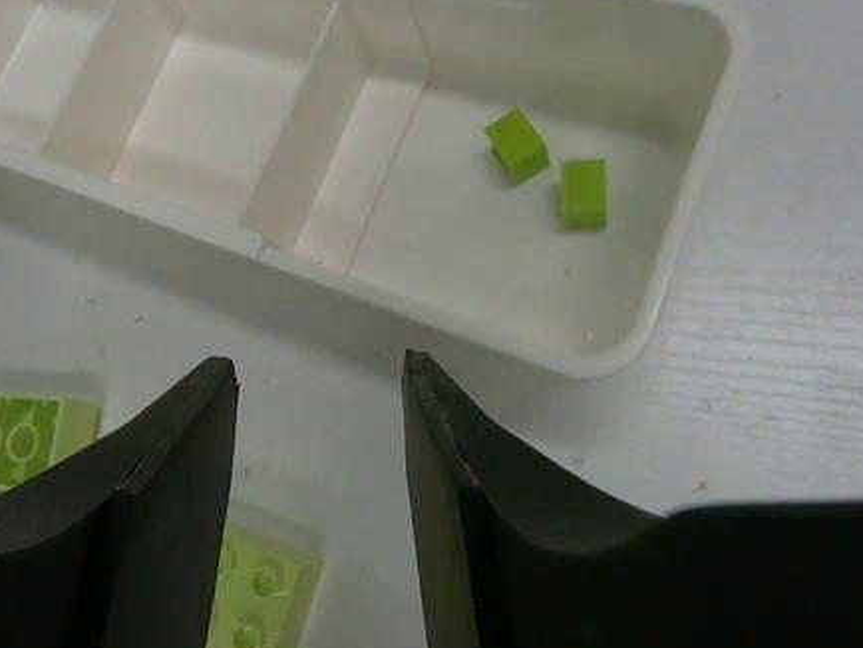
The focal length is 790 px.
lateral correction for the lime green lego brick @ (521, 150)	right
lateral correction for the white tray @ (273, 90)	left
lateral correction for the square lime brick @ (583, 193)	right
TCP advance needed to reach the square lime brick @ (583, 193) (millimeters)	83
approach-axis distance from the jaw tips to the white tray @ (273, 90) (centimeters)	15.7
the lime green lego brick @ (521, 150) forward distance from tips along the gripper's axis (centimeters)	10.0
